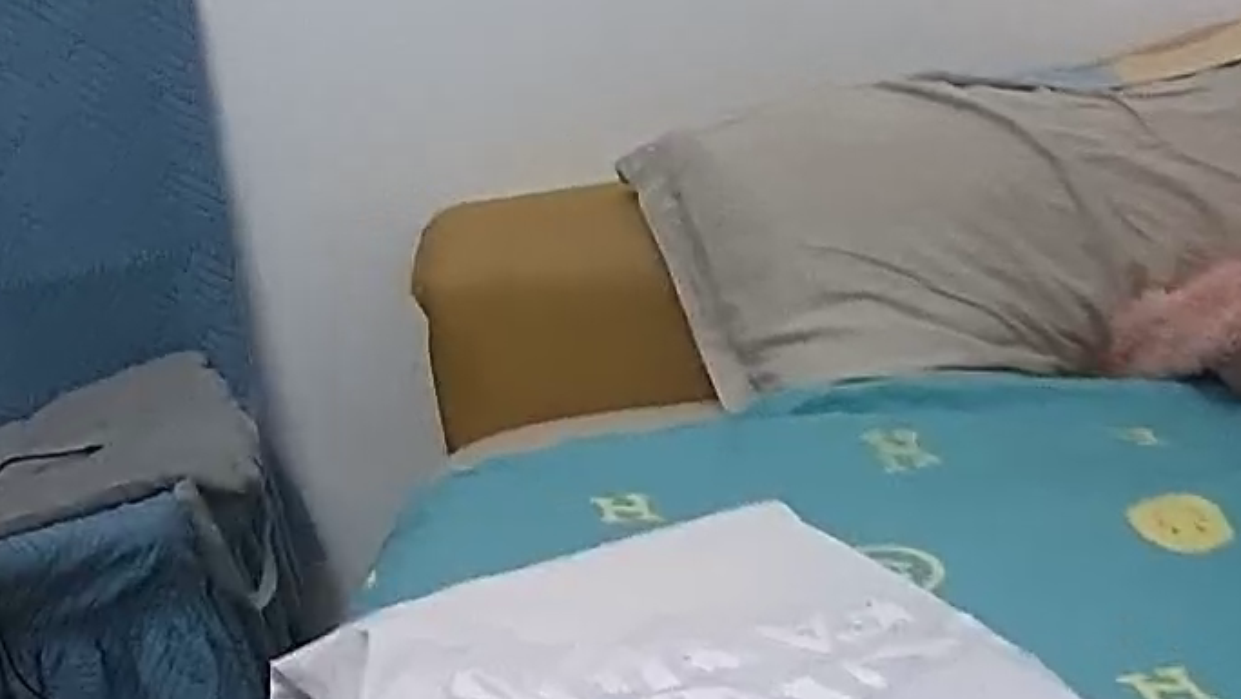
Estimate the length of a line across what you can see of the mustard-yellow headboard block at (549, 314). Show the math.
True size ≈ 24.5 cm
Edge pixels: (425, 339), (676, 289)
Apparent size = √((676 − 425)² + (339 − 289)²) = 256 px
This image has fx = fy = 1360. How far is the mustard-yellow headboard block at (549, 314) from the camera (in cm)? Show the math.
Distance = focal length × true size / apparent size = 1360 × 24.5 / 256 = 130.2 cm
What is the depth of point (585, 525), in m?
0.952
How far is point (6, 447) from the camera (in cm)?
125.1
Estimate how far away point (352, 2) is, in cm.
129.1
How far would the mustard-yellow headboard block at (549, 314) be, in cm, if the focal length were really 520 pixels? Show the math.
Distance = focal length × true size / apparent size = 520 × 24.5 / 256 = 49.8 cm
